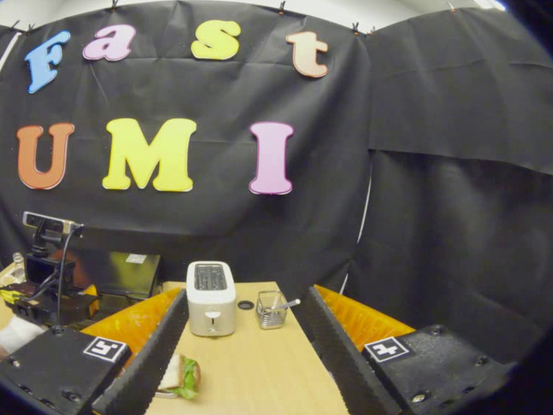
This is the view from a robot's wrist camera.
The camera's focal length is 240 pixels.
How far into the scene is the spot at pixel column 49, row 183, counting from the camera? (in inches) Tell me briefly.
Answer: From the lens, the spot at pixel column 49, row 183 is about 23.1 inches away.
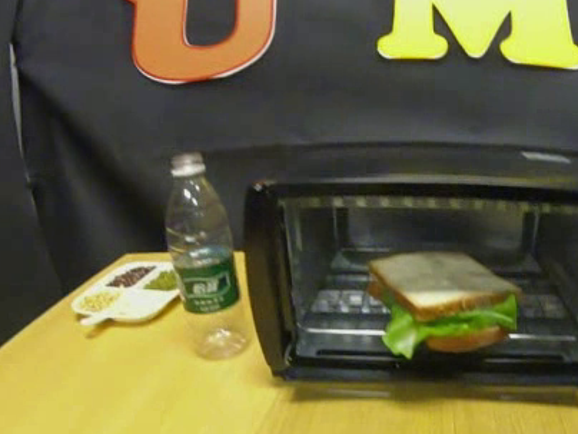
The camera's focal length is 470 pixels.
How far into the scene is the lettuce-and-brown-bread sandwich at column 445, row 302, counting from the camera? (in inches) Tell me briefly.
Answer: From the lens, the lettuce-and-brown-bread sandwich at column 445, row 302 is about 12.2 inches away.
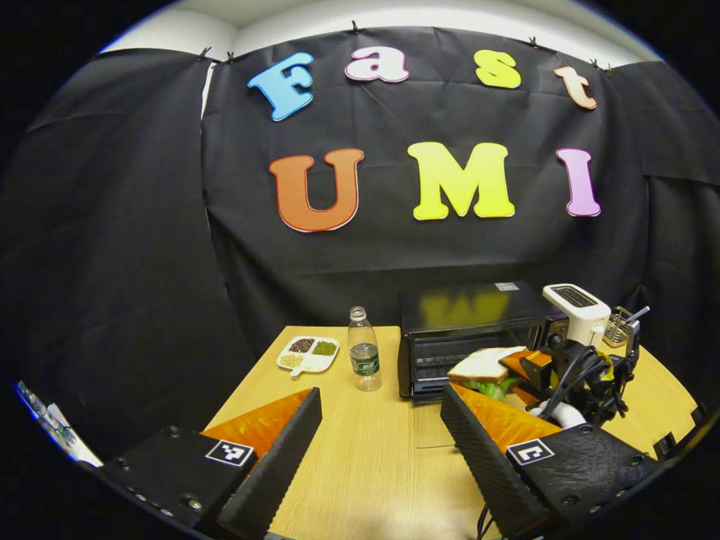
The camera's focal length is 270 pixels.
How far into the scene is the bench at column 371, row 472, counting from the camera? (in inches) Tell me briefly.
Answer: From the lens, the bench at column 371, row 472 is about 11.6 inches away.
